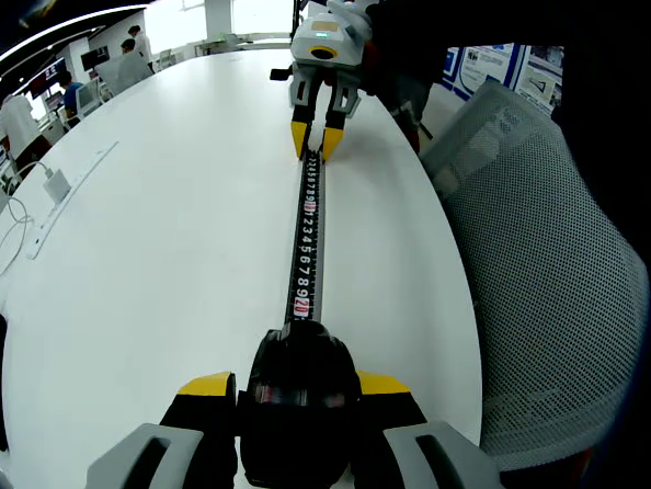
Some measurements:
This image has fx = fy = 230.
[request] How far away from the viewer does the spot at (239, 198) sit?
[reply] 0.234 meters.
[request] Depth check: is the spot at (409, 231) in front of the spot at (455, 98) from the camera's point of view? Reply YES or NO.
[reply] YES.
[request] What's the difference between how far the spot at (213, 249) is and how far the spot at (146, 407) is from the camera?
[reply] 0.091 meters.
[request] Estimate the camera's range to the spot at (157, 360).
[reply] 0.127 meters.
